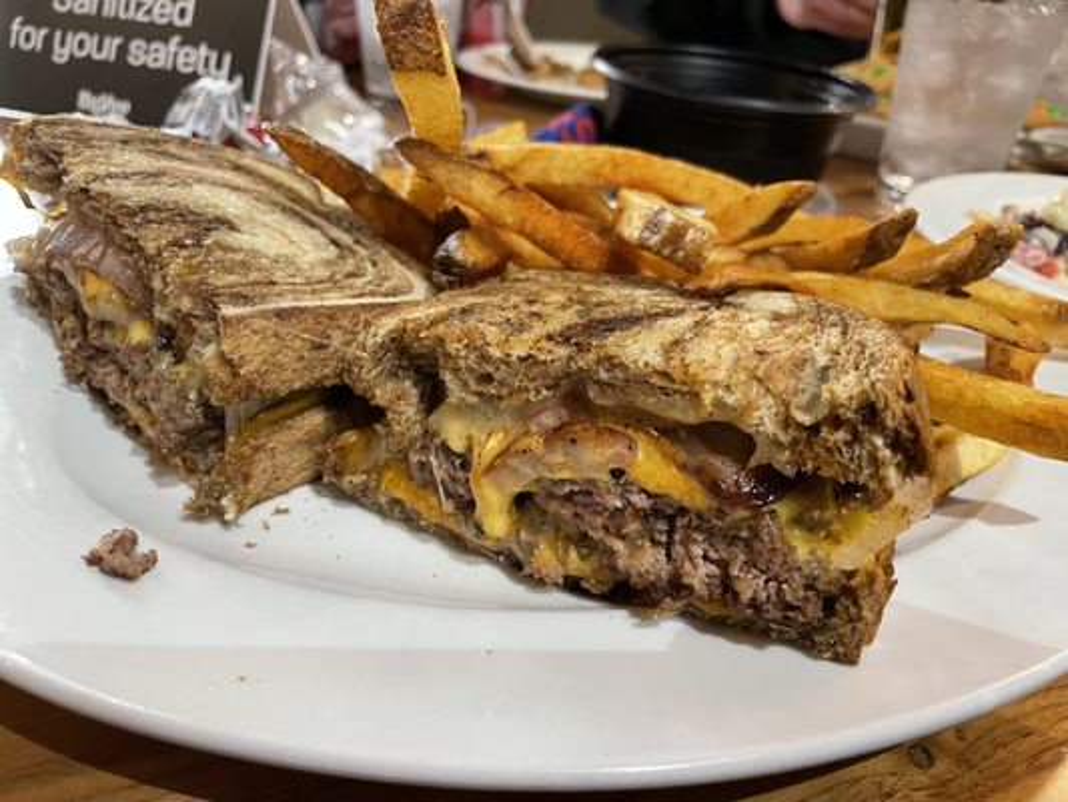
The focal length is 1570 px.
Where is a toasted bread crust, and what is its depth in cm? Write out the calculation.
Position in the image: (666, 367)
Edge pixels: (369, 331), (922, 399)
Size in pixels = √((922 − 369)² + (399 − 331)²) = 557 px
Real size ≈ 11.6 cm
Distance = focal length × real size ÷ size in pixels = 1570 × 11.6 ÷ 557 = 32.7 cm
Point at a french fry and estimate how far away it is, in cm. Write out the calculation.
Position in the image: (876, 299)
Edge pixels: (688, 283), (1044, 343)
Size in pixels = √((1044 − 688)² + (343 − 283)²) = 361 px
Real size ≈ 8.4 cm
Distance = focal length × real size ÷ size in pixels = 1570 × 8.4 ÷ 361 = 36.5 cm
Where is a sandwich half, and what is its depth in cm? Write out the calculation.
Position in the image: (652, 446)
Edge pixels: (351, 385), (928, 500)
Size in pixels = √((928 − 351)² + (500 − 385)²) = 588 px
Real size ≈ 12.3 cm
Distance = focal length × real size ÷ size in pixels = 1570 × 12.3 ÷ 588 = 32.8 cm
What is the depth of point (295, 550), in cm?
34.1
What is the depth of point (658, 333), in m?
0.332
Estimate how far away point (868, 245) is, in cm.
37.5
